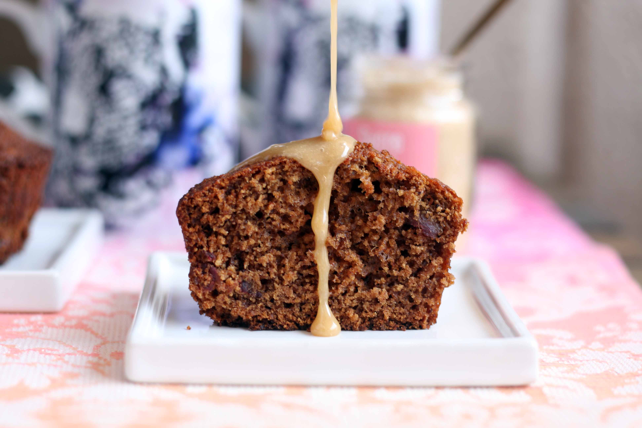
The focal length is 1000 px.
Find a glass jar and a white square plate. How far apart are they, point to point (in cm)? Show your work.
Glass jar: at (418, 118), depth ≈ 42.8 cm
White square plate: at (339, 359), depth ≈ 29.2 cm
Offset across the image ≈ 9.0 cm
Depth offset = 42.8 − 29.2 = 13.6 cm
Total distance = √(offset across the image² + depth offset²) = √(9.0² + 13.6²) = 16.3 cm
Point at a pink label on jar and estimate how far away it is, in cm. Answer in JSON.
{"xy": [399, 141], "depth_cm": 42.8}
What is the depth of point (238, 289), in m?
0.316
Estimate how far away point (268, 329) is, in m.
0.316
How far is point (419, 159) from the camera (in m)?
0.428
